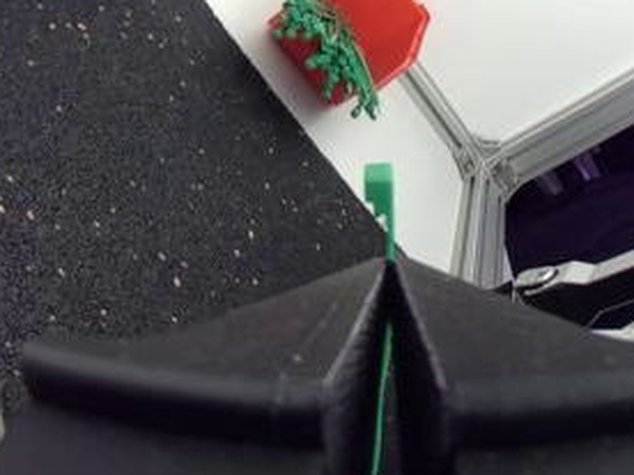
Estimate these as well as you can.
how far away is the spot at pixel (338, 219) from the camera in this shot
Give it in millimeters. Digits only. 523
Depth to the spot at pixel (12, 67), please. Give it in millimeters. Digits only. 296
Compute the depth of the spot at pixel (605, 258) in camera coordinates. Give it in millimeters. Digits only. 966
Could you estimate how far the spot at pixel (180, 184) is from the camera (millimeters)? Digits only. 384
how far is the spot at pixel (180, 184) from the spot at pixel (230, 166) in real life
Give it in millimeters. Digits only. 64
